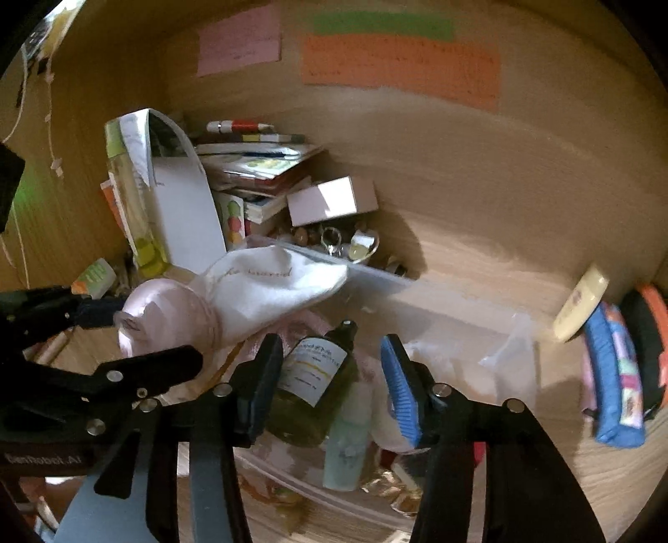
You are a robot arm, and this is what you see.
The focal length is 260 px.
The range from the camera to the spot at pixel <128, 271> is 0.293 m.
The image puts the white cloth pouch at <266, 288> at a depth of 0.164 m.
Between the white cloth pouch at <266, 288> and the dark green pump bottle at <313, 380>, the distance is 0.071 m.
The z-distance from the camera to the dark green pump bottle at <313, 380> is 0.117 m.
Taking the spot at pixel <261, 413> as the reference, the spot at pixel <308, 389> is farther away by 0.037 m.
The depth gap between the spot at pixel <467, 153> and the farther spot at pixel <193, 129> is 0.106 m.
